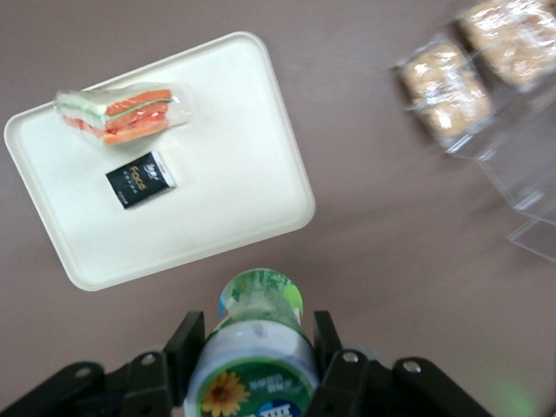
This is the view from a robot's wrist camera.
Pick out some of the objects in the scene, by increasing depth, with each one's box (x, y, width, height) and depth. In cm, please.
- clear plastic container: [184, 269, 135, 148], 12.2 cm
- wrapped sandwich: [54, 83, 135, 62], 37.3 cm
- plastic-wrapped bread: [460, 0, 96, 90], 37.4 cm
- plastic-wrapped bread: [400, 39, 92, 99], 38.2 cm
- small black packet: [106, 151, 69, 57], 43.6 cm
- clear plastic container: [477, 88, 79, 173], 43.7 cm
- white rectangular tray: [4, 32, 310, 258], 45.8 cm

